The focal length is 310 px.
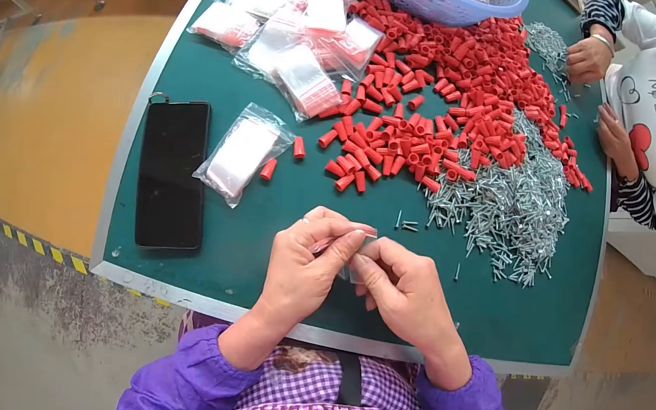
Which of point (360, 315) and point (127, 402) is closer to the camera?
point (127, 402)

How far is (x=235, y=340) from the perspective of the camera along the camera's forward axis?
0.247 metres

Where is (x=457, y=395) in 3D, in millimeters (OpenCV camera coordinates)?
(133, 184, 245)

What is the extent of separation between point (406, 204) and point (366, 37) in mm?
213

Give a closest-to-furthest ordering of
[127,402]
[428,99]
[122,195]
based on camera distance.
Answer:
1. [127,402]
2. [122,195]
3. [428,99]

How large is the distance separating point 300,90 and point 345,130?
0.066 metres

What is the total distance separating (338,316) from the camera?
33.1 cm

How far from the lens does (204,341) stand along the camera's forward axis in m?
0.249

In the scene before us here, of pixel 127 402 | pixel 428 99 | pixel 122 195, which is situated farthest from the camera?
pixel 428 99

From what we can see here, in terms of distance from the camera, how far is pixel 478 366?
0.264 meters

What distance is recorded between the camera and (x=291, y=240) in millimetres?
255

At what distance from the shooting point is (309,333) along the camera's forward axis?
322 mm

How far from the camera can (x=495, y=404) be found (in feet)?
0.831

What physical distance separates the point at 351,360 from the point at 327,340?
3.6 cm

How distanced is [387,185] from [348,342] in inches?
7.23

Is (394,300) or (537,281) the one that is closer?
(394,300)

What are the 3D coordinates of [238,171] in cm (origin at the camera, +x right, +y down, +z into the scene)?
(-9.0, -3.6, 30.1)

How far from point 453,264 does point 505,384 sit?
1.423 m

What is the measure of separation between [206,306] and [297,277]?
0.421 ft

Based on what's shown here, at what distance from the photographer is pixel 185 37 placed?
1.055ft

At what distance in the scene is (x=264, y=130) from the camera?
1.053ft

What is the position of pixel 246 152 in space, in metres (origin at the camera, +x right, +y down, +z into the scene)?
(-0.083, -0.056, 0.308)
